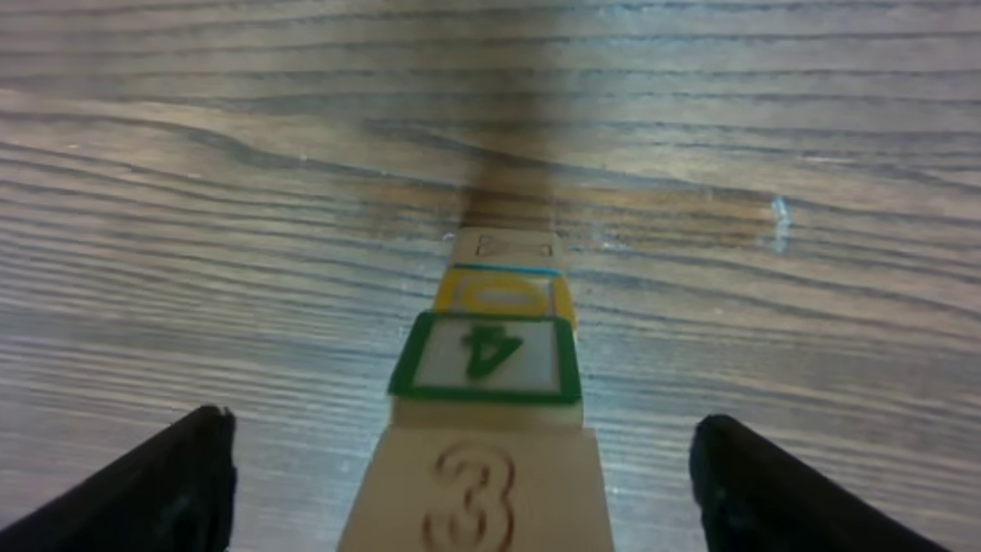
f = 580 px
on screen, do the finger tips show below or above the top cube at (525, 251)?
below
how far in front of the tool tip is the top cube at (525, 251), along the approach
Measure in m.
approx. 0.067 m
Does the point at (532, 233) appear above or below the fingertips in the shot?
above
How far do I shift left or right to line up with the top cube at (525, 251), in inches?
0.5 in right
